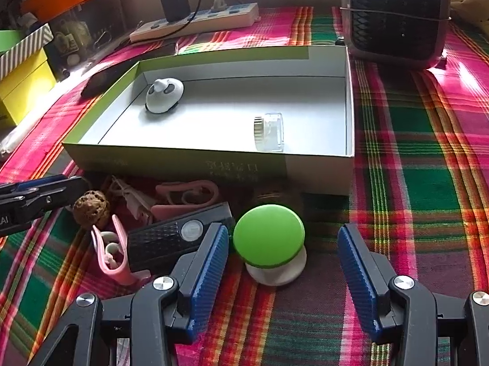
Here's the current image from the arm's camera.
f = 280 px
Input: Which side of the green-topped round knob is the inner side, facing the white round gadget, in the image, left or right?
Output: Left
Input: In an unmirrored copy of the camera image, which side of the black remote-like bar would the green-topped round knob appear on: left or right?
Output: Right
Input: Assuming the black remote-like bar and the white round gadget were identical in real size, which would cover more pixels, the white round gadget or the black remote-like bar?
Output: The black remote-like bar
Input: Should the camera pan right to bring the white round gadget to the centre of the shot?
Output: No
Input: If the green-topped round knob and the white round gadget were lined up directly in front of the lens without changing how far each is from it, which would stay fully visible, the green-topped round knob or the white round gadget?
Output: The green-topped round knob
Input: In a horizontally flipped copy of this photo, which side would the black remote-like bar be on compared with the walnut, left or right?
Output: Left
